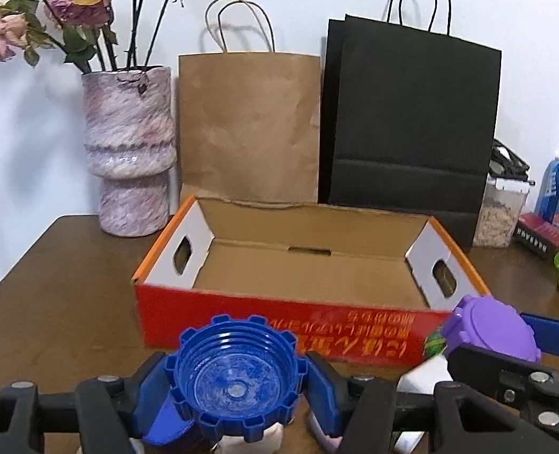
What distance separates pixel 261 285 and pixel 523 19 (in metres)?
0.662

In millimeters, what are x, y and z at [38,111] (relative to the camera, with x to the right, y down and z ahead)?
(-389, -202, 548)

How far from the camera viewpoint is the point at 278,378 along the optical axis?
139 mm

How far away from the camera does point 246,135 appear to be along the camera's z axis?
0.540 metres

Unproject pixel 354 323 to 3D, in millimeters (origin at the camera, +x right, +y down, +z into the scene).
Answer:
(62, 78, 313)

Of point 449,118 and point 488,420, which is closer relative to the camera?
point 488,420

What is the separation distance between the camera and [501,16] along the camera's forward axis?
549mm

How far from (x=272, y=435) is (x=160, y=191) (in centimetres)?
40.1

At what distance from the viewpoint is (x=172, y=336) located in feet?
1.078

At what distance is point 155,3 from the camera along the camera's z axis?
508mm

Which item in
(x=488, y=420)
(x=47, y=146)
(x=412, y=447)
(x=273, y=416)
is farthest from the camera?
(x=47, y=146)

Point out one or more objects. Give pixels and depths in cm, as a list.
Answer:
- cardboard box [293,317]: 31.2 cm
- table [48,291]: 39.5 cm

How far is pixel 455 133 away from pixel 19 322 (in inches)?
23.47

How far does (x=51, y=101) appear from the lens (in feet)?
1.793

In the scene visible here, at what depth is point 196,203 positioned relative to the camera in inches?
19.81

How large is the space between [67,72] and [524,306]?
29.55 inches

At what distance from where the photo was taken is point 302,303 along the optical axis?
305 mm

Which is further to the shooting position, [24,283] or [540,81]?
[540,81]
